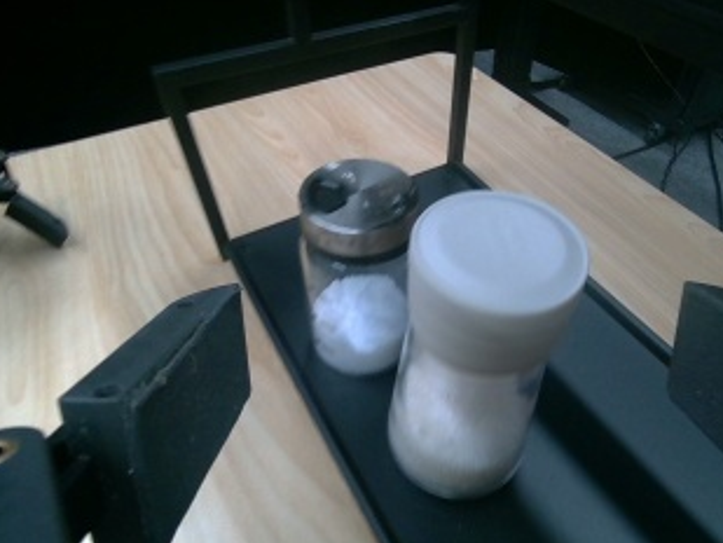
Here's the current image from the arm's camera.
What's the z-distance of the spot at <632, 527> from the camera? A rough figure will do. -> 0.23 metres, roughly.
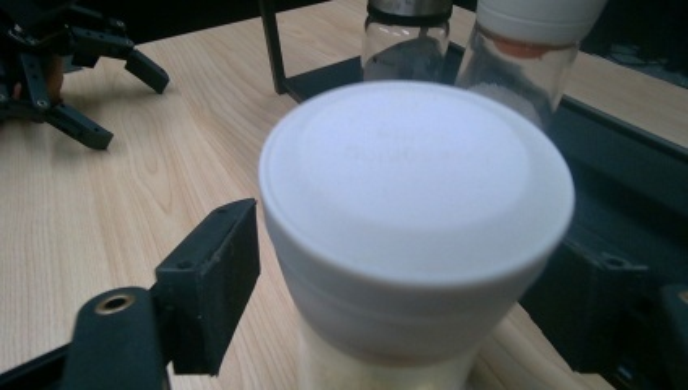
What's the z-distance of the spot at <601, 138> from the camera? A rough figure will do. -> 0.25 metres, roughly.
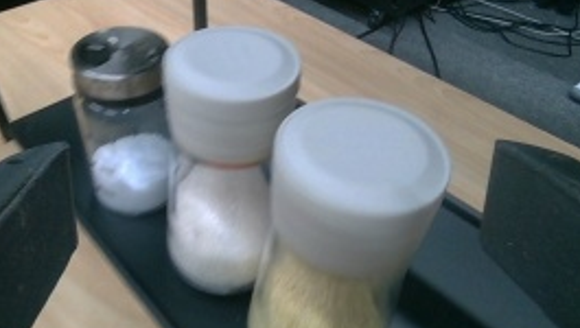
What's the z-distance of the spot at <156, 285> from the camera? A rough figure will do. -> 0.24 metres, roughly.
